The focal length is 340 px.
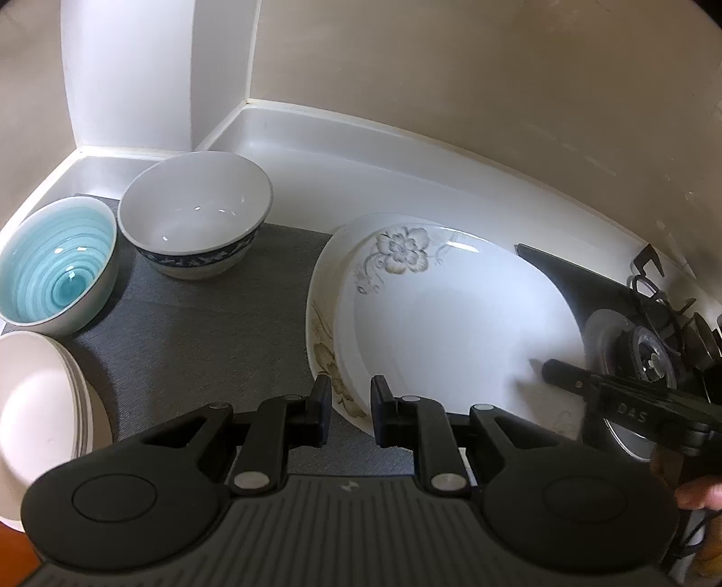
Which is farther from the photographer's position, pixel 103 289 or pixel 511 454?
pixel 103 289

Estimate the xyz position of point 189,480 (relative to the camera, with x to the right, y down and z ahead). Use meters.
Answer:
(-0.034, 0.037, 0.054)

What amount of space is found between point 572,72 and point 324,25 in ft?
0.946

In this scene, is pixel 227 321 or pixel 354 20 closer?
pixel 227 321

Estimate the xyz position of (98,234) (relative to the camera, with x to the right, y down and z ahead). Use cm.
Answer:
(-20.4, -5.0, 20.2)

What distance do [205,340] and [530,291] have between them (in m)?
0.242

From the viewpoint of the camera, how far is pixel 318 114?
0.350 metres

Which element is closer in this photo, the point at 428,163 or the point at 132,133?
the point at 132,133

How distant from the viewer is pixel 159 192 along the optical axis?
0.735ft

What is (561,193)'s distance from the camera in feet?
1.303

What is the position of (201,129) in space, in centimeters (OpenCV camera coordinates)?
(-14.2, -15.5, 25.5)

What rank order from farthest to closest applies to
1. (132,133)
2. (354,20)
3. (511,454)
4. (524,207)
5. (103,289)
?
(524,207) > (354,20) > (132,133) > (103,289) > (511,454)

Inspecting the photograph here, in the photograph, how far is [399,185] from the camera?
15.06 inches

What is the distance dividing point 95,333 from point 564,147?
0.541 m

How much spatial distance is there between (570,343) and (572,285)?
181 mm

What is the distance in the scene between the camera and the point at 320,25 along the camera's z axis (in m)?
0.265

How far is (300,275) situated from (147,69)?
22.3 cm

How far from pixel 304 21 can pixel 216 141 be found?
0.164m

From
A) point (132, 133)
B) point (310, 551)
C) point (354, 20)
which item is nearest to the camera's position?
point (310, 551)

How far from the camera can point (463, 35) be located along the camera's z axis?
0.259 metres

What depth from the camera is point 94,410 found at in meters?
0.143

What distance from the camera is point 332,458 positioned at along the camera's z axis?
18.8 centimetres

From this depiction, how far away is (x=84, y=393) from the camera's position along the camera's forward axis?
5.11 inches
